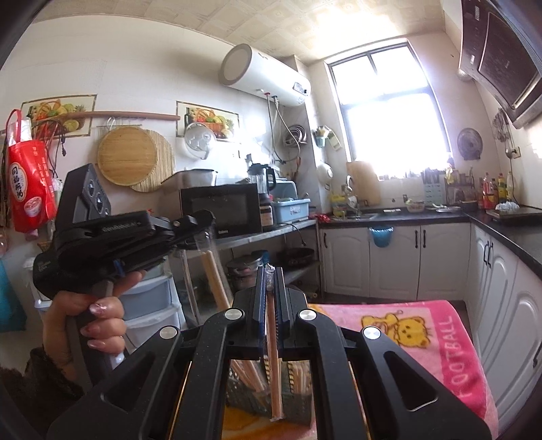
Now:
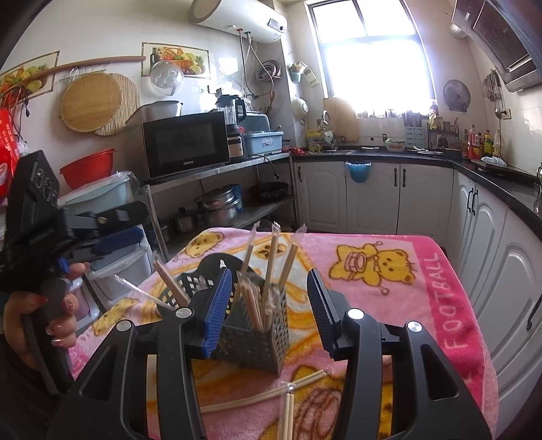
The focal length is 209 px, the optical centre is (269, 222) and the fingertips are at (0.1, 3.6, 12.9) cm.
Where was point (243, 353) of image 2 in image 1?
[282, 409]
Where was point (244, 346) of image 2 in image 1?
[284, 405]
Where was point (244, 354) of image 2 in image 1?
[283, 410]
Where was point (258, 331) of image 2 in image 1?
[300, 394]
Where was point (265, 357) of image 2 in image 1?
[301, 412]
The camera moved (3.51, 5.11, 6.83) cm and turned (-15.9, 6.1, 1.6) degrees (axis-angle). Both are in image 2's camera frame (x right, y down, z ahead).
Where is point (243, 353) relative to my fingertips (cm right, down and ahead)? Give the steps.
Same point in image 1: (282, 409)
Lens distortion: too large to triangulate
Depth ≈ 23.7 cm
Right of the camera ≈ -3.4 cm
Down from the camera ≈ 17.5 cm
Offset = (right, down, depth) - fingertips = (-3.4, 17.5, 23.7) - (0.1, 3.6, 12.9) = (-3.5, 13.9, 10.8) cm
Would closing now pinch that exact spot? no
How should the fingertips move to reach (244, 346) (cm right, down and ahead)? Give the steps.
Same point in image 1: (284, 405)
Lens distortion: too large to triangulate
Depth ≈ 22.6 cm
Right of the camera ≈ -3.0 cm
Down from the camera ≈ 15.5 cm
Offset = (right, down, depth) - fingertips = (-3.0, 15.5, 22.6) - (0.1, 3.6, 12.9) = (-3.1, 11.9, 9.7) cm
Would closing now pinch that exact spot? no
